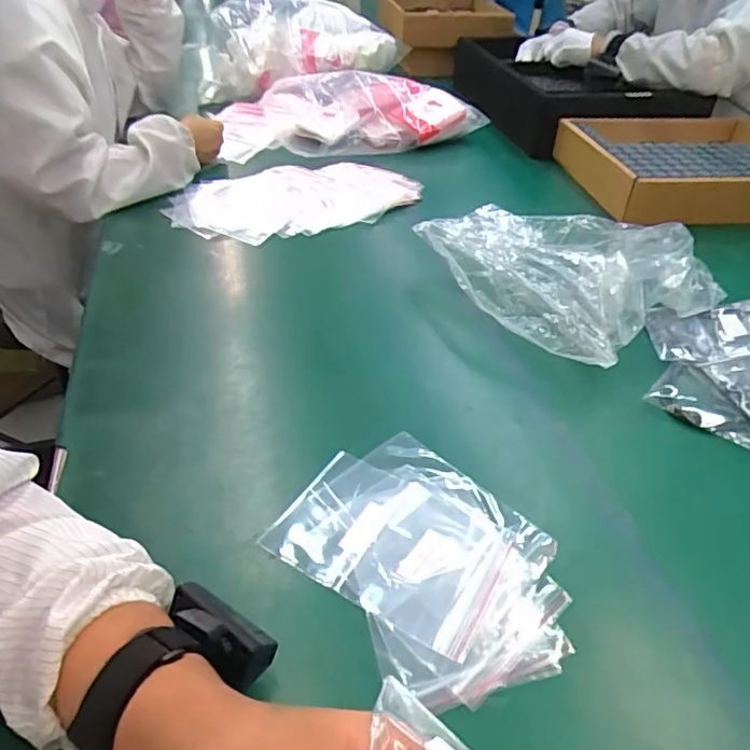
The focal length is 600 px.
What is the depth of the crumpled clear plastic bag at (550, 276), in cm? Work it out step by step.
Endpoints: (449, 270), (725, 298)
Actual size ≈ 37.1 cm
Apparent size = √((725 - 449)² + (298 - 270)²) = 277 px
Depth = focal length × actual size / apparent size = 600 × 37.1 / 277 = 80.4 cm
